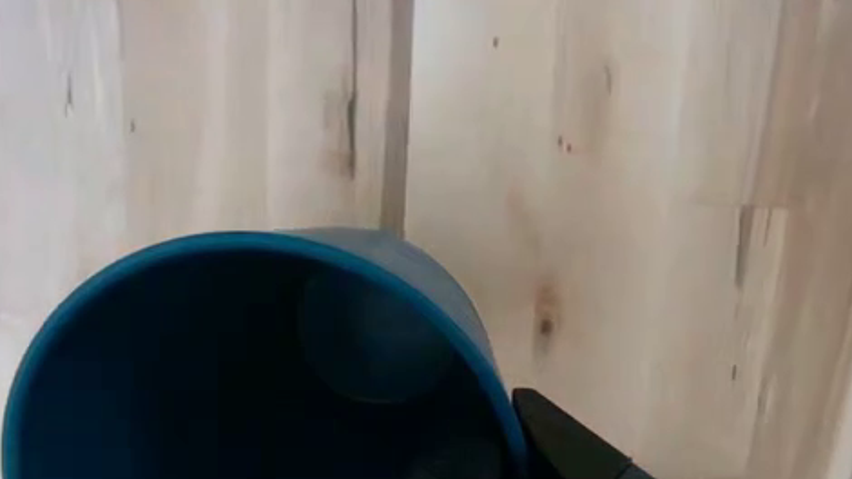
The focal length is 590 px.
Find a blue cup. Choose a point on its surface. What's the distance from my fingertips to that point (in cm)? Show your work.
Where the fingertips would meet: at (509, 419), depth ≈ 11.0 cm
Blue cup: at (251, 367), depth ≈ 15.5 cm
Forward = object depth - fingertip depth = 15.5 - 11.0 = 4.5 cm
Right of the fingertips ≈ -6.4 cm
Down from the fingertips ≈ -0.6 cm
Straight-line distance = sqrt(forward^2 + right^2 + down^2) = sqrt(4.5^2 + (-6.4)^2 + (-0.6)^2) = 7.8 cm
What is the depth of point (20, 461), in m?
0.084
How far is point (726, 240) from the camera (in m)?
0.205
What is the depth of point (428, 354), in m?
0.178
